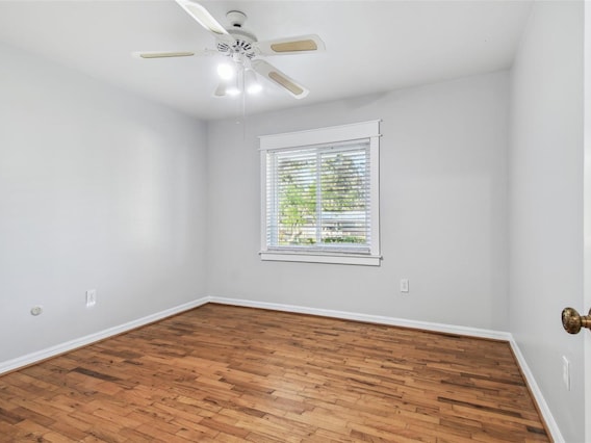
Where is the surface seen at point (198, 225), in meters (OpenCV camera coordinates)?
(-1.27, 0.05, 4.32)

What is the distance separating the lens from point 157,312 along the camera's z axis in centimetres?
375

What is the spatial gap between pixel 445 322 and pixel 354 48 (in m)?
2.60

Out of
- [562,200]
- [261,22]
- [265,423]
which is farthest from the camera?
[261,22]

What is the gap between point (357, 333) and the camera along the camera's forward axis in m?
3.13

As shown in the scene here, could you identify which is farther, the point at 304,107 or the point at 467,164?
the point at 304,107

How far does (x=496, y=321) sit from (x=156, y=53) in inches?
135

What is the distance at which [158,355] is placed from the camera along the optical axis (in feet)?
9.04

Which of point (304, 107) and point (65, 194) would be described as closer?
point (65, 194)

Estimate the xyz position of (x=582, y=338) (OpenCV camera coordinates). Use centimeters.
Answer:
(112, 46, 121)

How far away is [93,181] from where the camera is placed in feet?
10.1

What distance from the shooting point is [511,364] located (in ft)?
7.75

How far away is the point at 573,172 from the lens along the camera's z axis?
50.4 inches

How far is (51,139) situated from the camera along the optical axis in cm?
279

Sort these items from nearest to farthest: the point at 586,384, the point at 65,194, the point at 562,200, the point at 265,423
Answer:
the point at 586,384, the point at 562,200, the point at 265,423, the point at 65,194

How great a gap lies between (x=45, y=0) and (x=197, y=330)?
9.31ft

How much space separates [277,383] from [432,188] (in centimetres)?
224

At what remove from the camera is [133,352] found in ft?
9.31

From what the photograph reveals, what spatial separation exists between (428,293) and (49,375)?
3.19m

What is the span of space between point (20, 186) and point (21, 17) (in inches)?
46.5

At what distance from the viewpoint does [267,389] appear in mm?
2126

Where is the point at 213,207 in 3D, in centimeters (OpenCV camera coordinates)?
(-109, -19, 442)

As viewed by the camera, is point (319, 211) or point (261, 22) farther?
point (319, 211)
